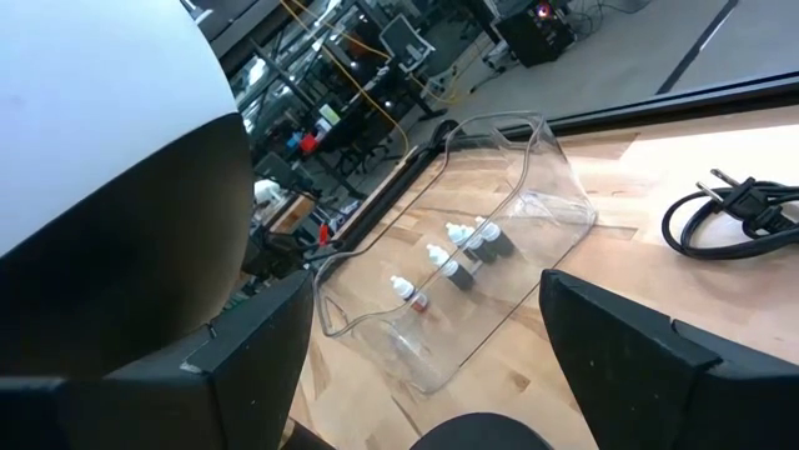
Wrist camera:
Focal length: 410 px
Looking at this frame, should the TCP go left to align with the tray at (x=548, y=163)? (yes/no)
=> No
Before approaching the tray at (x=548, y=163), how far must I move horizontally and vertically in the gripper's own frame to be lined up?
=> Right by 0.15 metres, then down by 0.04 metres
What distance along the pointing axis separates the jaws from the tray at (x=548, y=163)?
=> 0.33 metres
